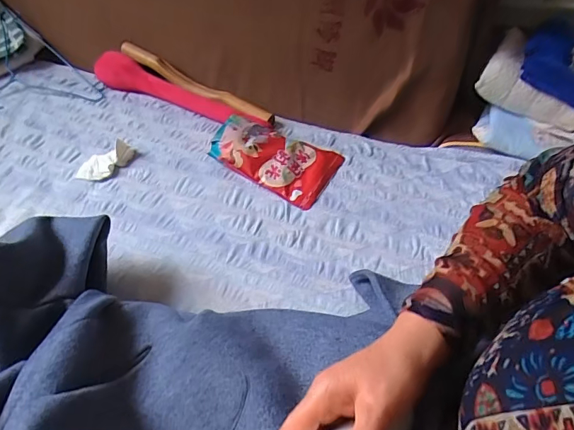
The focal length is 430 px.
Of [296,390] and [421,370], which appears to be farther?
[296,390]

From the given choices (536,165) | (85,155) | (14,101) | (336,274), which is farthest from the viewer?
(14,101)

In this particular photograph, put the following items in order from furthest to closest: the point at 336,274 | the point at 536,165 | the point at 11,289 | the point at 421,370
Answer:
the point at 336,274
the point at 11,289
the point at 536,165
the point at 421,370

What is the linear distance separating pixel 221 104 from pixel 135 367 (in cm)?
57.3

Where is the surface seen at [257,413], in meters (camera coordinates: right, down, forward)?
(-0.026, 0.176, 0.378)

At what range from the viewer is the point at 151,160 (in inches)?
30.84

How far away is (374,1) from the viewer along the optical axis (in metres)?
0.67

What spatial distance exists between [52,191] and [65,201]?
0.157ft

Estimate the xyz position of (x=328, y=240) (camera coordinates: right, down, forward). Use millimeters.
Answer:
(60, 37, 636)

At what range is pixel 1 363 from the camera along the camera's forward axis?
17.08 inches

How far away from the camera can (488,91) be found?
71.7 cm

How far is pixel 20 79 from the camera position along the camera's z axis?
3.261ft

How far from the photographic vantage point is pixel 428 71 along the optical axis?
707 millimetres

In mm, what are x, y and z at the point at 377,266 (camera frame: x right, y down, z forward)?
(125, 71, 601)

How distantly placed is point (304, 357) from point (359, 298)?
0.503 ft

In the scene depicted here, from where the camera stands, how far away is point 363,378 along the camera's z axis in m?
0.30

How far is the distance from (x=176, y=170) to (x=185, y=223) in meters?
0.14

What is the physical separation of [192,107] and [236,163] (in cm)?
23.9

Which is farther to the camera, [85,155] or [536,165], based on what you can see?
[85,155]

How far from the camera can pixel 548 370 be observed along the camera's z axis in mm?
225

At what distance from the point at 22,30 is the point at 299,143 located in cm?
76.6

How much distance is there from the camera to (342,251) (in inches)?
24.44

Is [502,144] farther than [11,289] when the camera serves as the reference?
Yes
